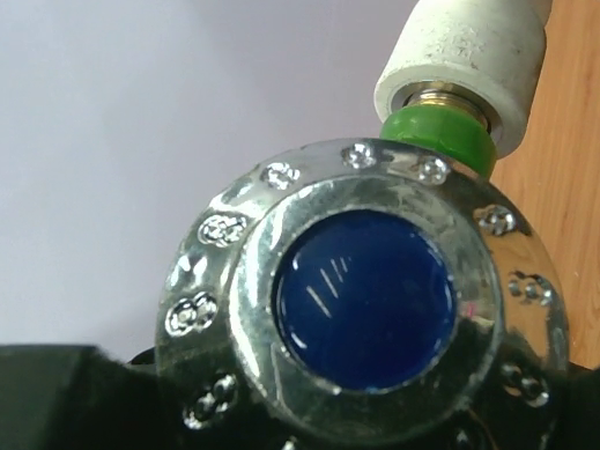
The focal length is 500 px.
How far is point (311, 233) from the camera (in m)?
0.067
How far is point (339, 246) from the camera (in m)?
0.066
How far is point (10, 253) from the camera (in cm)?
67.1
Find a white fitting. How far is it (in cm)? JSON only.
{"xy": [472, 39], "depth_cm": 10.9}
